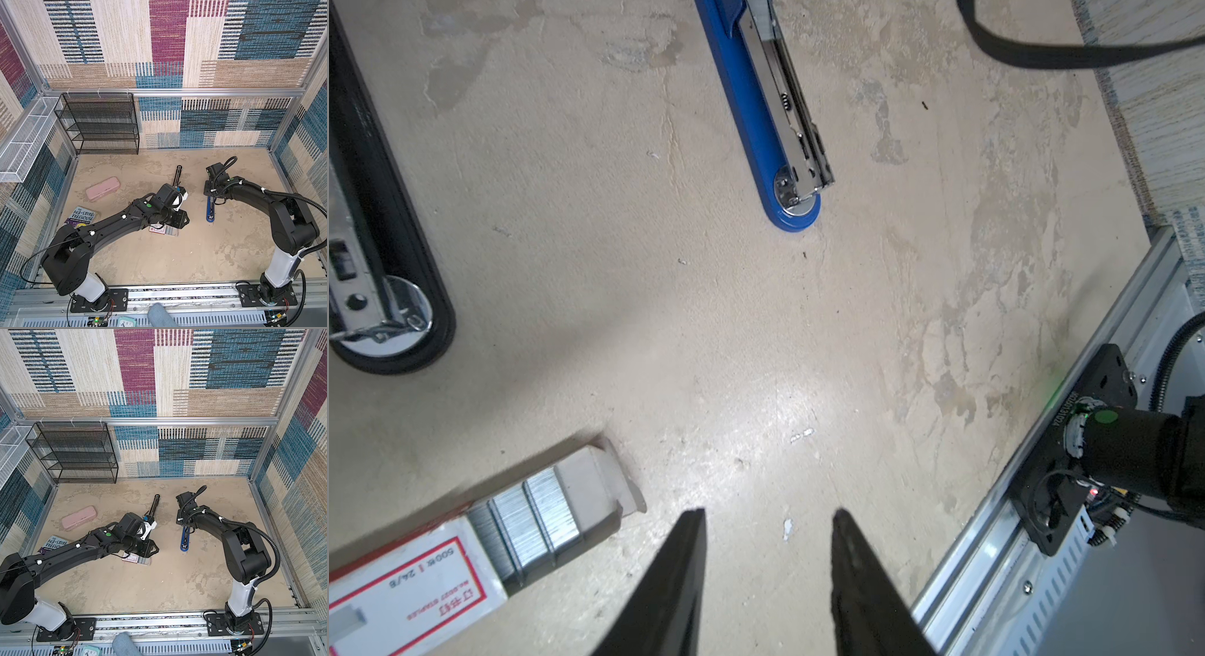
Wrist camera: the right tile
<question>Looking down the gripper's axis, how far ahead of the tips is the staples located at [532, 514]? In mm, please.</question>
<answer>The staples located at [532, 514]: 53 mm.</answer>
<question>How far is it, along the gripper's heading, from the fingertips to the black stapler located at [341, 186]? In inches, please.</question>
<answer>2.8 in along the approach axis.</answer>
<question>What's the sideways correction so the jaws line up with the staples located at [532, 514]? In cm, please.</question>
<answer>Roughly 9.9 cm left for the staples located at [532, 514].</answer>
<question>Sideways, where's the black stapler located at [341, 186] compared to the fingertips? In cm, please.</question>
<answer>My estimate is 13.7 cm left.</answer>
